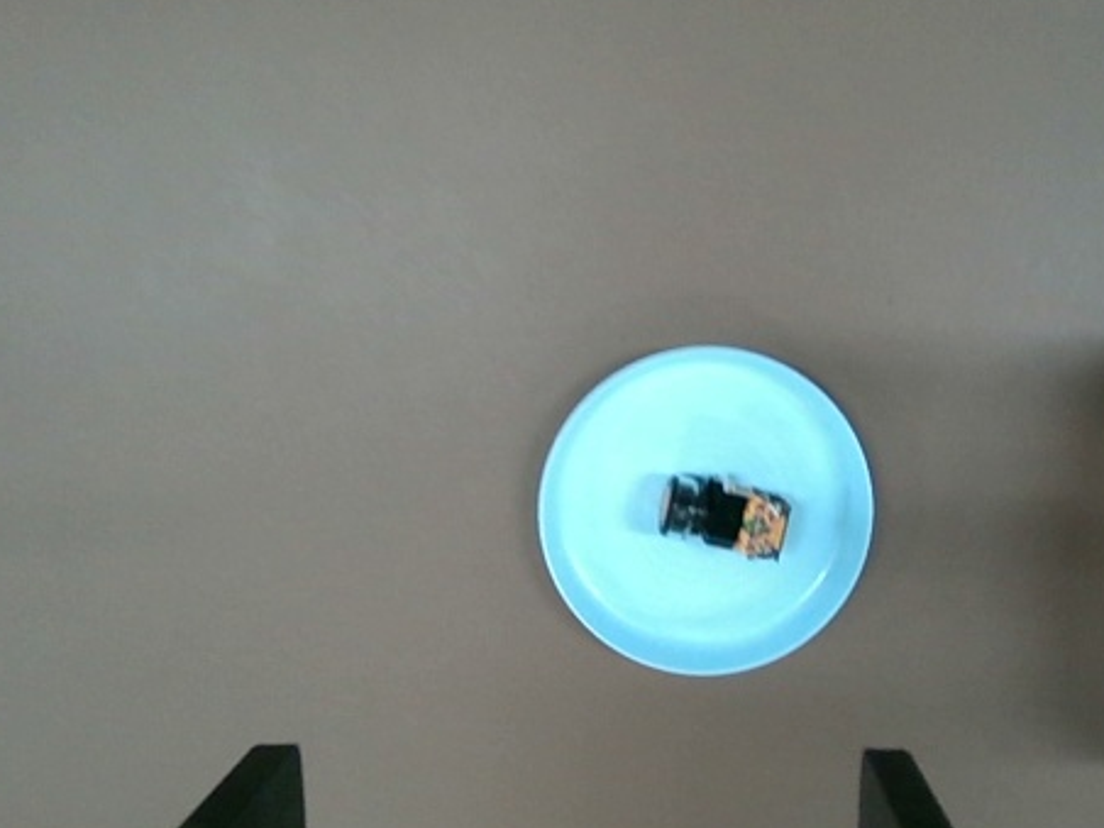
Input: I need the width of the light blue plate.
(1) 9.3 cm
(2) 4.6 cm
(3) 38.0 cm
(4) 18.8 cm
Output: (4)
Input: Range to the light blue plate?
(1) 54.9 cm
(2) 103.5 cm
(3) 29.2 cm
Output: (1)
